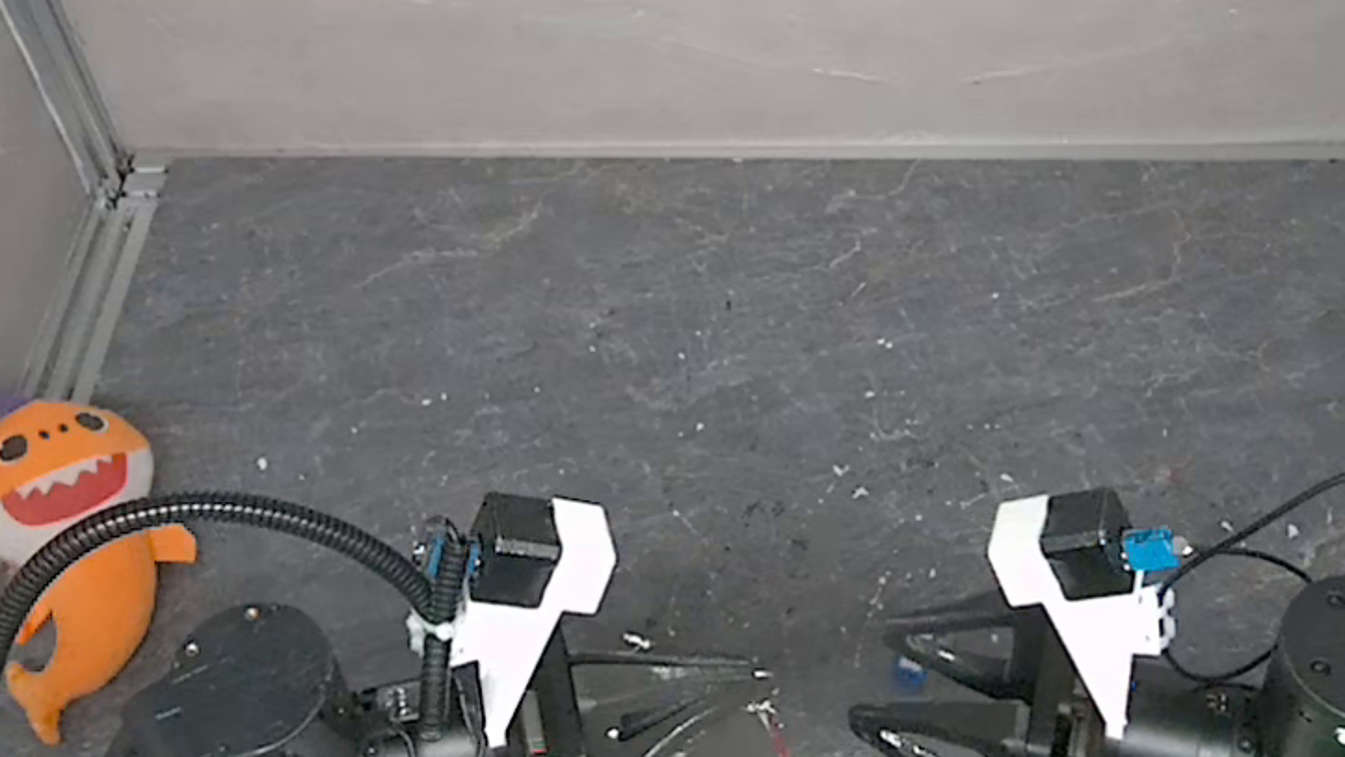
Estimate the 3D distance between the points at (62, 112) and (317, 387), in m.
0.37
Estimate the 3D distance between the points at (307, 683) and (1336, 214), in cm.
104.0
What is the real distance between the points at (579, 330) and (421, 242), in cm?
16.9
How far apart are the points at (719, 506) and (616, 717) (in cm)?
48.4
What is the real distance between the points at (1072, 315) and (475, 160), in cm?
54.2
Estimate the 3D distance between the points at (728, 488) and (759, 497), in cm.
2.6
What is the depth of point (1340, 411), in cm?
106.4
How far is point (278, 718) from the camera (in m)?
0.45
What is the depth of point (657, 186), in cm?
121.3
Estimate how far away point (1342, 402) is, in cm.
106.7
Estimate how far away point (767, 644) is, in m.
0.93
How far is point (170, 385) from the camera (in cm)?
107.6
